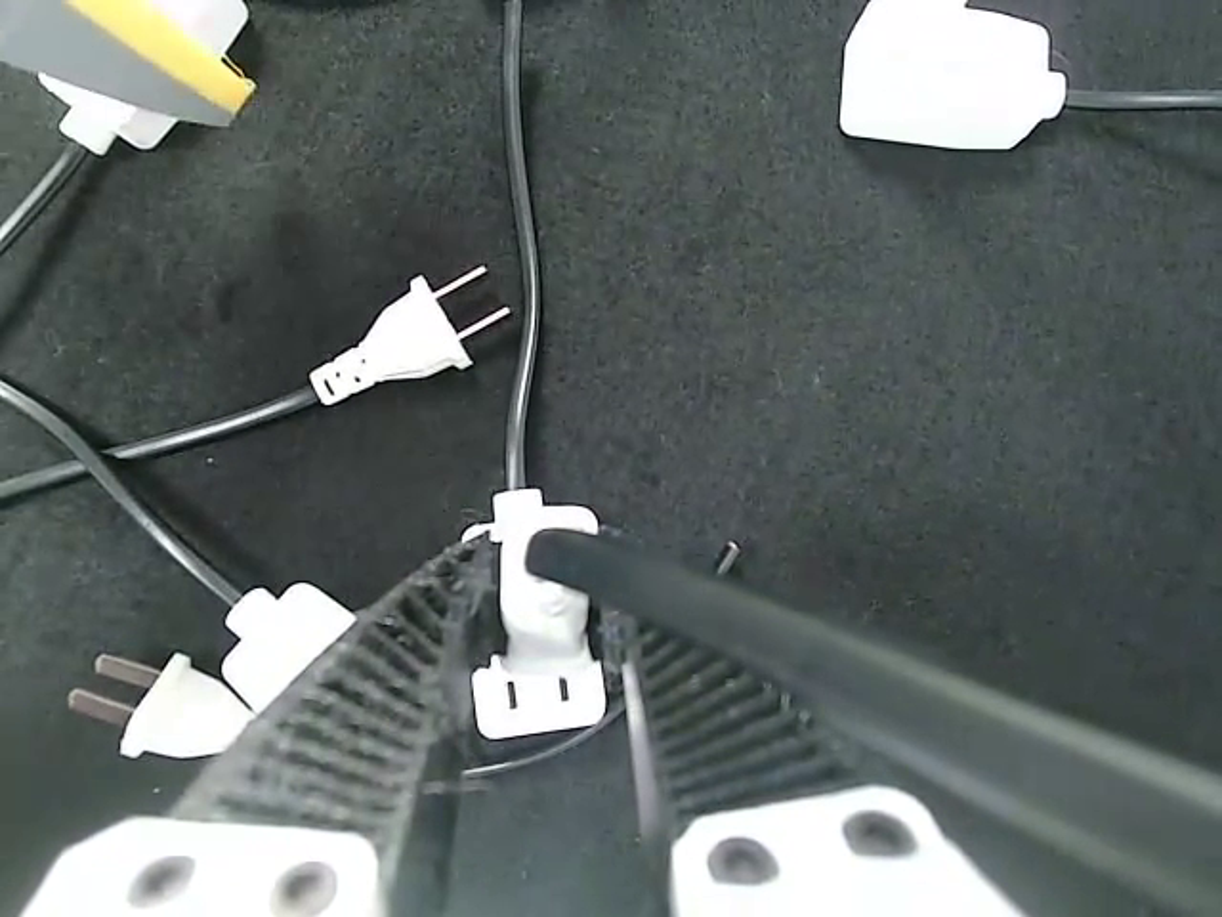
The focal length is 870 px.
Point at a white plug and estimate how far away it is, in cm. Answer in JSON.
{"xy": [948, 75], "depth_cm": 21.9}
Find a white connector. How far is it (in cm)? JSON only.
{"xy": [413, 342], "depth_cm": 21.7}
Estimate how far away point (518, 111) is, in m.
0.234
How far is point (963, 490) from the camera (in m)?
0.223
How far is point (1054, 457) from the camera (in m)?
0.225
